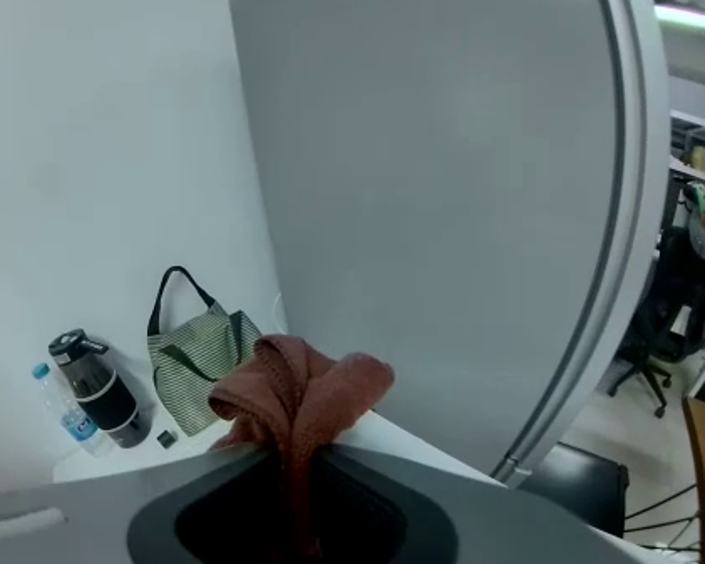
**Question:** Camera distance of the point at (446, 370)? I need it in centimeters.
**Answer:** The point at (446, 370) sits about 39.5 cm away.

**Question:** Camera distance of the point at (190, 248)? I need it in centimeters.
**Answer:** The point at (190, 248) sits about 44.8 cm away.

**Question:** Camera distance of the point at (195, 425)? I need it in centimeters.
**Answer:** The point at (195, 425) sits about 34.9 cm away.

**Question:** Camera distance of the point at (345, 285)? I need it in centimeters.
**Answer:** The point at (345, 285) sits about 42.3 cm away.

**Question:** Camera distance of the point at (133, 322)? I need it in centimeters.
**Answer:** The point at (133, 322) sits about 37.1 cm away.

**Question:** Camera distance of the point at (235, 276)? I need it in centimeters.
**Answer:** The point at (235, 276) sits about 53.8 cm away.

